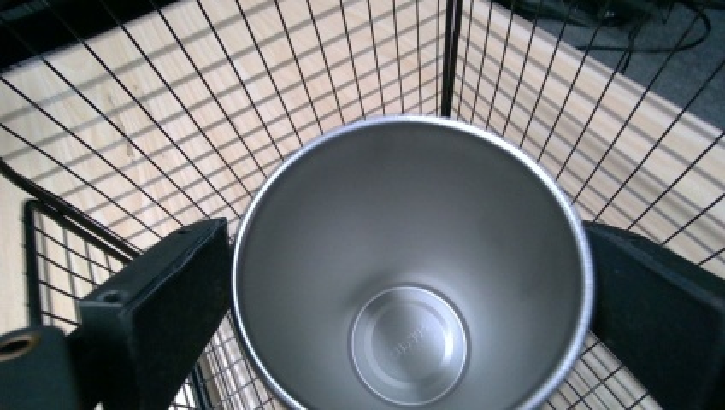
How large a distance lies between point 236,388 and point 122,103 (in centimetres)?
27.4

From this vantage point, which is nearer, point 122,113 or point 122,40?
point 122,113

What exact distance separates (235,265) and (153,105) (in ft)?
0.990

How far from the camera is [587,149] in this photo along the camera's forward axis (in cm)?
23.8

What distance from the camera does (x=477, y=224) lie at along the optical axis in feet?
0.323

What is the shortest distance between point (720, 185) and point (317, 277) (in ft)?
0.805

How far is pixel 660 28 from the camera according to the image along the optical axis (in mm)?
1193

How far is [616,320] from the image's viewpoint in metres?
0.075

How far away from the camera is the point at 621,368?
16.9 centimetres

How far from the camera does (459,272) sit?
109 mm

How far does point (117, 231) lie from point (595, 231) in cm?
27.9

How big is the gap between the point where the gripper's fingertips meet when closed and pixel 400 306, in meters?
0.027

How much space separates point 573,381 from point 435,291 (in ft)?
0.355

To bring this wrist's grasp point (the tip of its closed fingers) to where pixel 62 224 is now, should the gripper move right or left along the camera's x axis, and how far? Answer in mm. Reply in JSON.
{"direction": "left", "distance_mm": 135}

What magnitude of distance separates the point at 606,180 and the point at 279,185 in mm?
216

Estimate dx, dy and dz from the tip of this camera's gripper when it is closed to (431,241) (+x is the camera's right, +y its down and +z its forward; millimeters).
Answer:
(12, 4, -4)

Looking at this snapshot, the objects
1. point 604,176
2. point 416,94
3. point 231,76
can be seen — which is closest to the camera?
point 604,176

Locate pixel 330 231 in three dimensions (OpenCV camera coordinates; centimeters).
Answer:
(-0.8, 0.7, 10.2)

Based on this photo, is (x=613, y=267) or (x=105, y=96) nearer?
(x=613, y=267)

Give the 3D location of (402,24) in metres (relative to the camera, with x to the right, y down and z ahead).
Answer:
(0.037, -0.163, 0.335)

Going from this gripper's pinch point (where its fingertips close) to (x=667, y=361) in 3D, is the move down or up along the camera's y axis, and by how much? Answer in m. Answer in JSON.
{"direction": "down", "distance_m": 0.021}

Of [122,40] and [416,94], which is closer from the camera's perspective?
[416,94]

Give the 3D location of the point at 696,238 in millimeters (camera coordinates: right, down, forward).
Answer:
(180, 18, 198)

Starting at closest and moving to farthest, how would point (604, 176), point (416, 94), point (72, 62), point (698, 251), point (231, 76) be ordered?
point (698, 251), point (604, 176), point (416, 94), point (231, 76), point (72, 62)

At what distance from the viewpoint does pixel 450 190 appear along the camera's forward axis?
9.8 centimetres

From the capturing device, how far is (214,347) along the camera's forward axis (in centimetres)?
19.8

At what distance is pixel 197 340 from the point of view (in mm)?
73
